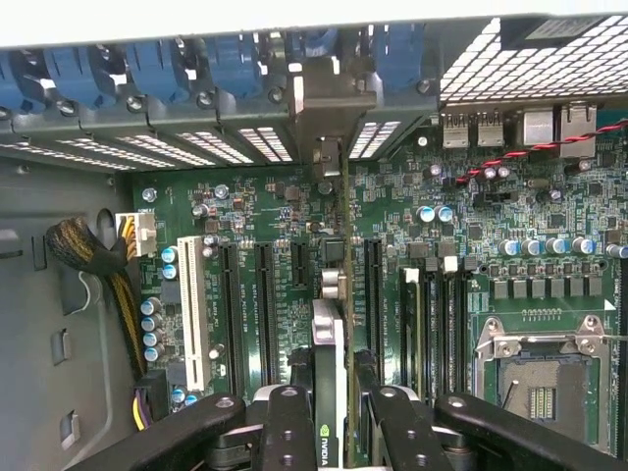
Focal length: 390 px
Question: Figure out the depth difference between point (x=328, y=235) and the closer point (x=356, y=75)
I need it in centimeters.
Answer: ~11.3 centimetres

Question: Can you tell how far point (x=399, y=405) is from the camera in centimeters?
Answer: ~9.8 centimetres

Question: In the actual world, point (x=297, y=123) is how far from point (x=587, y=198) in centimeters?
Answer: ~18.3 centimetres

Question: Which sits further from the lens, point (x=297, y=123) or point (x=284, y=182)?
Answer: Point (x=284, y=182)

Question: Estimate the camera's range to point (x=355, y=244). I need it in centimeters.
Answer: ~21.8 centimetres

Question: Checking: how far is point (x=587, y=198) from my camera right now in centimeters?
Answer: ~21.2 centimetres

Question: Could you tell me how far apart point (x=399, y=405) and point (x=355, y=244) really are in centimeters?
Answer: ~12.6 centimetres

